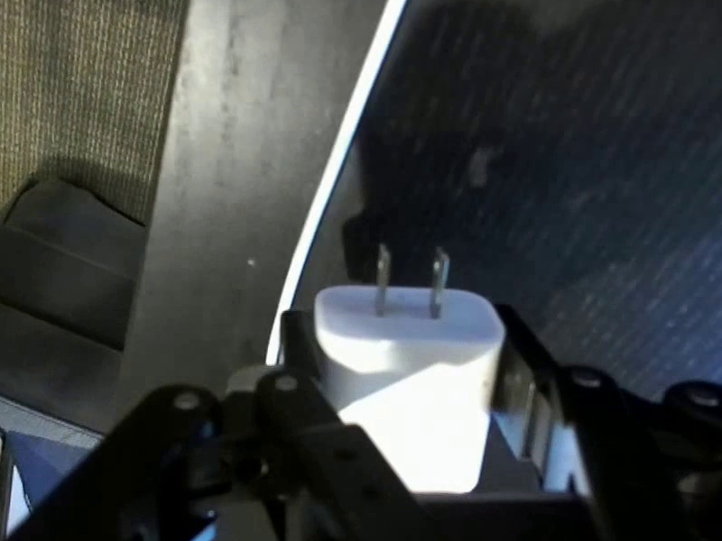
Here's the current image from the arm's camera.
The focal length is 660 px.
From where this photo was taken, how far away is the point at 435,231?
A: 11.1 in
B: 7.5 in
B
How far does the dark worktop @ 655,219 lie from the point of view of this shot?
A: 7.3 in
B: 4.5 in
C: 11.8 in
A
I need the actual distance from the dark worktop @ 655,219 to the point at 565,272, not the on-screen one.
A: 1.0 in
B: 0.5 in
A
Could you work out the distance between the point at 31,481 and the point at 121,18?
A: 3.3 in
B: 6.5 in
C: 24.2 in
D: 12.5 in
C
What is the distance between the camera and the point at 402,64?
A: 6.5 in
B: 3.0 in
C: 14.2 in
A
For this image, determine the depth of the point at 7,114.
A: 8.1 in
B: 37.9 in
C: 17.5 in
B
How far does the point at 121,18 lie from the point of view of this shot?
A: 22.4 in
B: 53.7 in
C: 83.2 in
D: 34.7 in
D
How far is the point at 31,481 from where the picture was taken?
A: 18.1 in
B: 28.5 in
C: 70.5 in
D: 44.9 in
B
